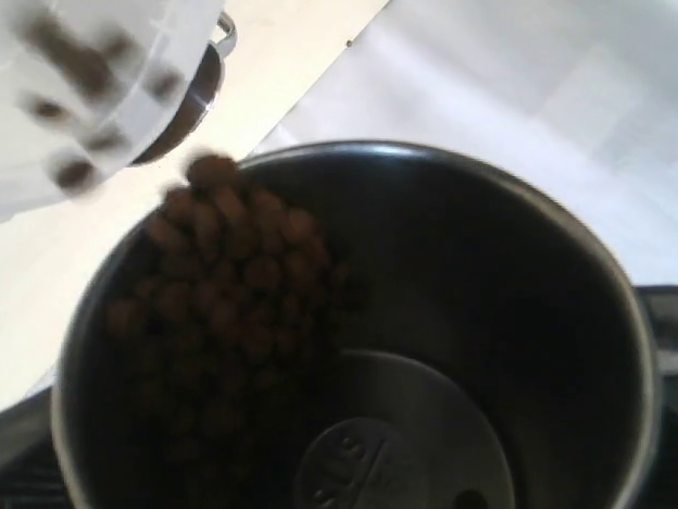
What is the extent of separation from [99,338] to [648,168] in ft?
2.02

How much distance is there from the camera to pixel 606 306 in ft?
0.29

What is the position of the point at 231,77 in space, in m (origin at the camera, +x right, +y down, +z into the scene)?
(-0.097, -0.161, 0.484)

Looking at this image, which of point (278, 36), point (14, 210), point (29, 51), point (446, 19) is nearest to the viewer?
point (14, 210)

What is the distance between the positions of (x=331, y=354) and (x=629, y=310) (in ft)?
0.16

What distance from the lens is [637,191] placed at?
0.57 meters

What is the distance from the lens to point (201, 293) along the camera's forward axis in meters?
0.10

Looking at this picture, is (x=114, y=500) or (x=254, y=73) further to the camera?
(x=254, y=73)

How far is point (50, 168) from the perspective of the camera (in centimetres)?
12.0

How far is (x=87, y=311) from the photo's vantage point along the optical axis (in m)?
0.08

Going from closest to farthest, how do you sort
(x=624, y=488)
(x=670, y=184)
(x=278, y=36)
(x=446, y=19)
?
(x=624, y=488) → (x=278, y=36) → (x=670, y=184) → (x=446, y=19)

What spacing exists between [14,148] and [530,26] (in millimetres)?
625

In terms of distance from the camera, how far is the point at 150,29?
0.12 meters

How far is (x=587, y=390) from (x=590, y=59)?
0.61m

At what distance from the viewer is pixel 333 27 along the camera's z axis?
1.906ft

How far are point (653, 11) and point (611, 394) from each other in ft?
2.21

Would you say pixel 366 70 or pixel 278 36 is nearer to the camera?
pixel 278 36

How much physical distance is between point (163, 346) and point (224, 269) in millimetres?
19

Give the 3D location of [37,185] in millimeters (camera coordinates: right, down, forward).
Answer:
(-65, -15, 115)

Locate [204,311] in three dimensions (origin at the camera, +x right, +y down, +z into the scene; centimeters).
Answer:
(-2.4, 1.0, 9.8)

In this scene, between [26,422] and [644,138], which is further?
[644,138]

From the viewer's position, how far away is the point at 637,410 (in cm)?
7.6

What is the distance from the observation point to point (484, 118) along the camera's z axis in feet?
1.98
